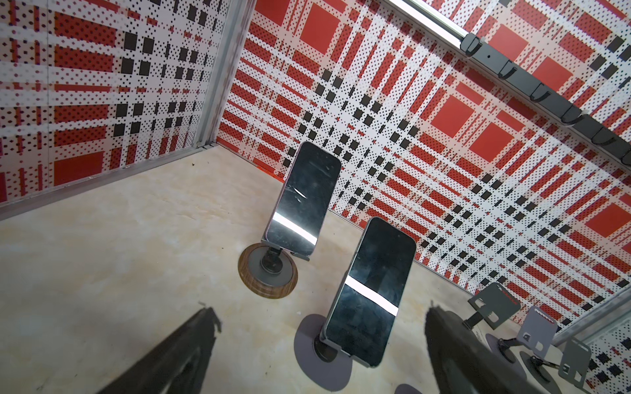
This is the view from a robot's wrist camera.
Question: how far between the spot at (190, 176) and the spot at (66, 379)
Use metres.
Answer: 0.308

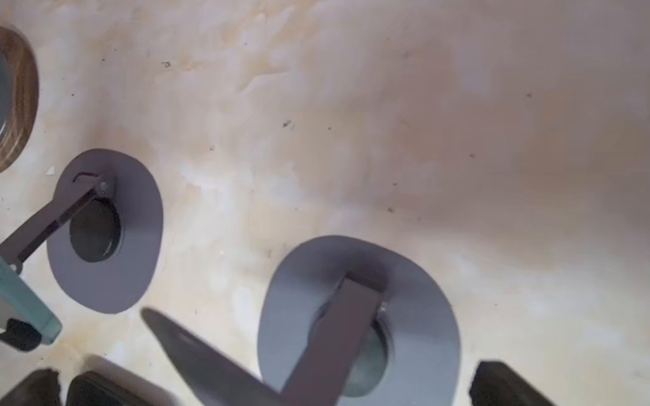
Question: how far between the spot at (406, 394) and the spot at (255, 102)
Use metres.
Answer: 0.133

